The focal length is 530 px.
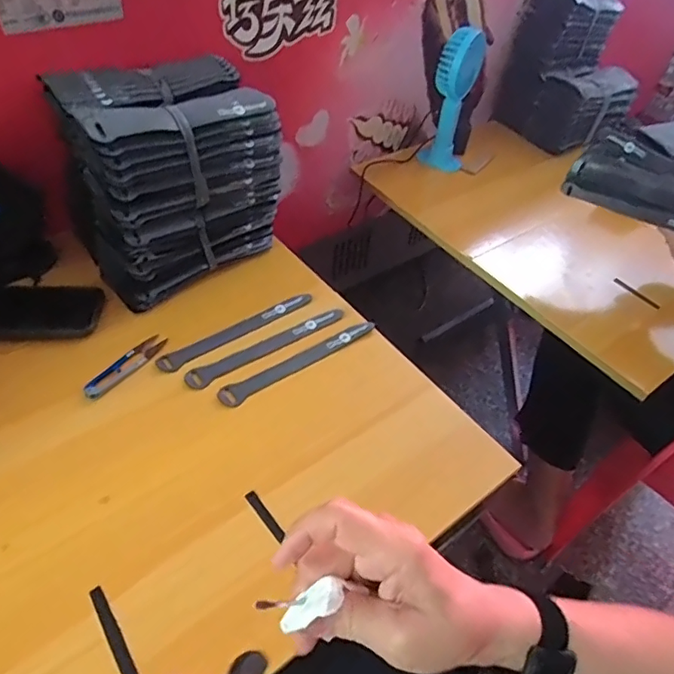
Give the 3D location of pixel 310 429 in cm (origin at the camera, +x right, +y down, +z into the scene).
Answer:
(-2.7, 9.5, 54.7)

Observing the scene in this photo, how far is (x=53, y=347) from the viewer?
1.875ft

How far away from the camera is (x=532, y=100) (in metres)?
1.044

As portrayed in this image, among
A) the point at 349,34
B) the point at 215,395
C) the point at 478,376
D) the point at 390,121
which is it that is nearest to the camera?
the point at 215,395

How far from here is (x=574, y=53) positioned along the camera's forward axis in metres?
1.040

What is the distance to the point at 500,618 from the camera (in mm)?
298

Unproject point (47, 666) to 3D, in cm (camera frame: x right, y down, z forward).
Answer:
(-21.0, 23.9, 38.7)

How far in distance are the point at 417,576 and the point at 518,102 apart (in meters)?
1.047

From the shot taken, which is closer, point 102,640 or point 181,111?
point 102,640

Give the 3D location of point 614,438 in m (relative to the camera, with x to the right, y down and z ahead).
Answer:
(0.562, 0.205, 1.078)

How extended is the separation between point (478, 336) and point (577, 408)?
38.4cm

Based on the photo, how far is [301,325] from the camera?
0.630 m

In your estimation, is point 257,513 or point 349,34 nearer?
point 257,513

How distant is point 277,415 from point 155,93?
1.246ft

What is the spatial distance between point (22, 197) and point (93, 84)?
148mm

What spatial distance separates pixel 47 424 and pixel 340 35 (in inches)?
26.24

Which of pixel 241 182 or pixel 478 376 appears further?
pixel 478 376

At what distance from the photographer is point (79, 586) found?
418mm

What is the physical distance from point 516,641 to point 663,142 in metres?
0.944

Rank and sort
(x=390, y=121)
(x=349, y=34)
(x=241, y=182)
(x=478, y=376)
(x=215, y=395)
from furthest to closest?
(x=478, y=376), (x=390, y=121), (x=349, y=34), (x=241, y=182), (x=215, y=395)

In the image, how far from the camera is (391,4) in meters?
0.809

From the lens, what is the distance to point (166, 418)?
51.5 centimetres

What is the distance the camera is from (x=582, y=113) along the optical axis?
3.134 ft
